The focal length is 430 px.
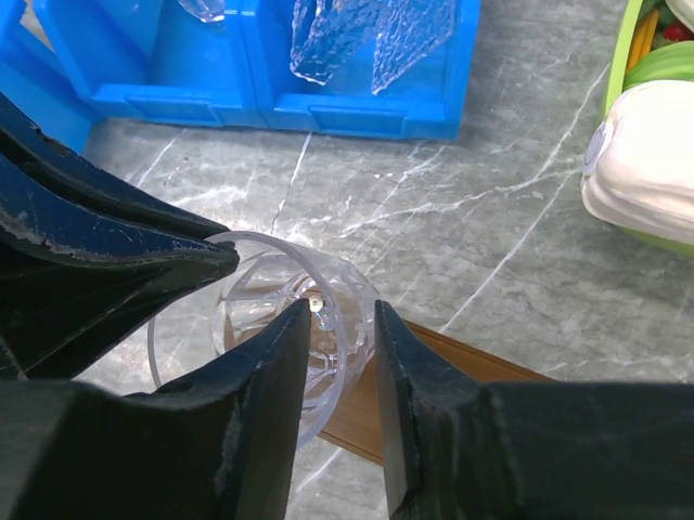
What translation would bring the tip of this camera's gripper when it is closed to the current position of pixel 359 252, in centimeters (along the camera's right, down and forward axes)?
(0.9, -2.2, 20.4)

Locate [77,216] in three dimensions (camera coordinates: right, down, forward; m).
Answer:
(-0.066, -0.010, 0.101)

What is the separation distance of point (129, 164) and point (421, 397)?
40.4 cm

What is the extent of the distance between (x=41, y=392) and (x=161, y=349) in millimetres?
356

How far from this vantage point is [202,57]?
0.400 m

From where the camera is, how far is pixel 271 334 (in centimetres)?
10.8

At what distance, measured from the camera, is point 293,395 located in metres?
0.114

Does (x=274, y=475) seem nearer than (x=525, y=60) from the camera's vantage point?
Yes

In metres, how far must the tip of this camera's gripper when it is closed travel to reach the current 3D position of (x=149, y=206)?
0.070

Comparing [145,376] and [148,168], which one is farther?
[148,168]

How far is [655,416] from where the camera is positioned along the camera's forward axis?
0.106ft

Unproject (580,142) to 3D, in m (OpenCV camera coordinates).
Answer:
(0.187, -0.096, 0.351)

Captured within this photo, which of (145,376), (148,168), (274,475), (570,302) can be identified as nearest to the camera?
(274,475)

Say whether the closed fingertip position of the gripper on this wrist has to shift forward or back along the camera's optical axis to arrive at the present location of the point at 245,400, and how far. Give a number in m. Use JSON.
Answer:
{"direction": "back", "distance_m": 0.079}

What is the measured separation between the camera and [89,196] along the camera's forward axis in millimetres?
111

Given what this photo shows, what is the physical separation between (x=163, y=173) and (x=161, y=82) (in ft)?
0.300

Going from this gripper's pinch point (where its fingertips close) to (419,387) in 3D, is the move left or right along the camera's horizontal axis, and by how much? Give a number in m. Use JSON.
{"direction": "right", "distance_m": 0.016}

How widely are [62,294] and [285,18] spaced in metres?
0.283

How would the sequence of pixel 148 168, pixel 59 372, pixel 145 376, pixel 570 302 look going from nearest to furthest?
pixel 59 372 < pixel 570 302 < pixel 145 376 < pixel 148 168

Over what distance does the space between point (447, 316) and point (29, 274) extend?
0.280 meters

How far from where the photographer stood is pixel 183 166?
15.13 inches

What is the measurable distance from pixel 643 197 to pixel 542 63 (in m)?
0.212

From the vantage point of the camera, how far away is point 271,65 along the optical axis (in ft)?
1.007

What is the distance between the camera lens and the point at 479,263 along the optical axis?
0.342m

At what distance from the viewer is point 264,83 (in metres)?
0.310

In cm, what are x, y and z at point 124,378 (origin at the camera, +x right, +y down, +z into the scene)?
(-19.3, 10.1, 35.4)
